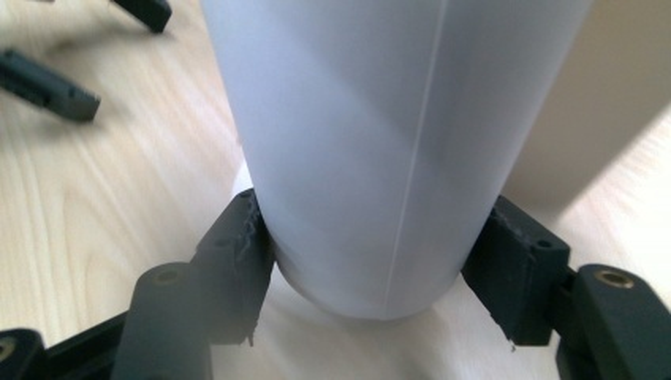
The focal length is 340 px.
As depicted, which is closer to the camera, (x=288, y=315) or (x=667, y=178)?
(x=288, y=315)

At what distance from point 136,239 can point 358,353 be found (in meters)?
0.103

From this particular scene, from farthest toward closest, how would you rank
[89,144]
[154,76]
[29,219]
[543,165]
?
1. [154,76]
2. [89,144]
3. [29,219]
4. [543,165]

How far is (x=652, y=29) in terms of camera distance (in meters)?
0.086

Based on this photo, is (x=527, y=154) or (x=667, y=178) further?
(x=667, y=178)

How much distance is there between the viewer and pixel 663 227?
14.3 cm

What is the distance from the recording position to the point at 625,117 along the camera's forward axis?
103 millimetres

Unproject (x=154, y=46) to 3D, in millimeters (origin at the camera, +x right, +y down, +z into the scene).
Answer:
(-121, -97, 229)

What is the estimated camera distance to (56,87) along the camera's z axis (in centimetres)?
16.7

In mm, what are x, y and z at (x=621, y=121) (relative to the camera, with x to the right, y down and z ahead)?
(88, -21, 104)

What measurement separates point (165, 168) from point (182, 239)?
4.3cm

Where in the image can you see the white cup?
(380, 159)

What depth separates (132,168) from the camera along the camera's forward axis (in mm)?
168

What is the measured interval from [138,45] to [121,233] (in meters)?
0.149

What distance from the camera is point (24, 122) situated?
0.188 metres

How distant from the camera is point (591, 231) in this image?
143mm

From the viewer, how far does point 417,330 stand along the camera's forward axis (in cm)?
12.2

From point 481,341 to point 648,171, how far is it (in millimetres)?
121
